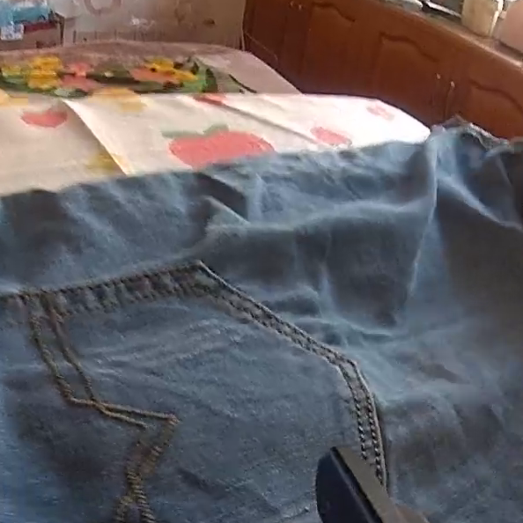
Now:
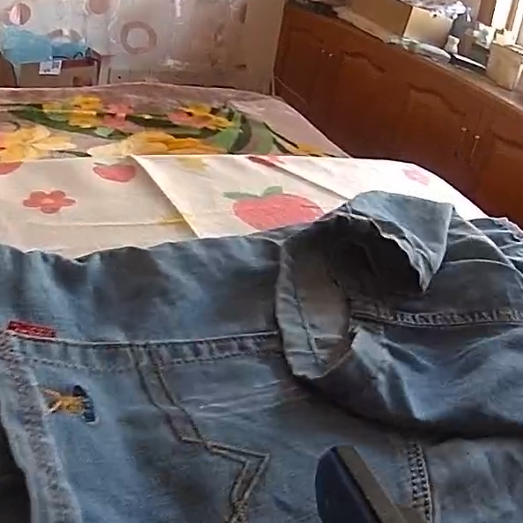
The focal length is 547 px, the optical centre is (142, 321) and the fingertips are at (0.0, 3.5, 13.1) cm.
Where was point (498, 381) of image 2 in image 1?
[470, 324]
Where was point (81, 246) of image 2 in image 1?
out of view
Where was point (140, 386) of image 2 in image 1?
[31, 341]
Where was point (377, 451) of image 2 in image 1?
[317, 408]
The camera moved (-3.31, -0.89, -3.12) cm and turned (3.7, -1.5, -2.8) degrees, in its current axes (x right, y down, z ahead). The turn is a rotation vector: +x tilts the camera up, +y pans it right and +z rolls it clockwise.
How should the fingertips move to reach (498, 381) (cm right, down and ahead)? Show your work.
Same point in image 1: (470, 324)
Lens distortion: too large to triangulate
Depth: about 23.0 cm
Right of the camera: about 17.9 cm
Down from the camera: about 3.0 cm
Offset = (right, down, depth) - fingertips = (17.9, 3.0, 23.0) - (0.0, 3.5, 13.1) = (17.9, -0.5, 9.9) cm
Is that point where the fingertips would close? no
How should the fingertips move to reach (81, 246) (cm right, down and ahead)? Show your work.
Same point in image 1: out of view, so can't triangulate
Depth: about 32.3 cm
Right of the camera = (x - centre x) * depth / focal length = (81 - 142) * 32.3 / 547 = -3.6 cm
Down from the camera = (y - centre y) * depth / focal length = (246 - 321) * 32.3 / 547 = -4.4 cm
Offset = (right, down, depth) - fingertips = (-3.6, -4.4, 32.3) - (0.0, 3.5, 13.1) = (-3.6, -7.9, 19.2) cm
Is that point where the fingertips would close? no
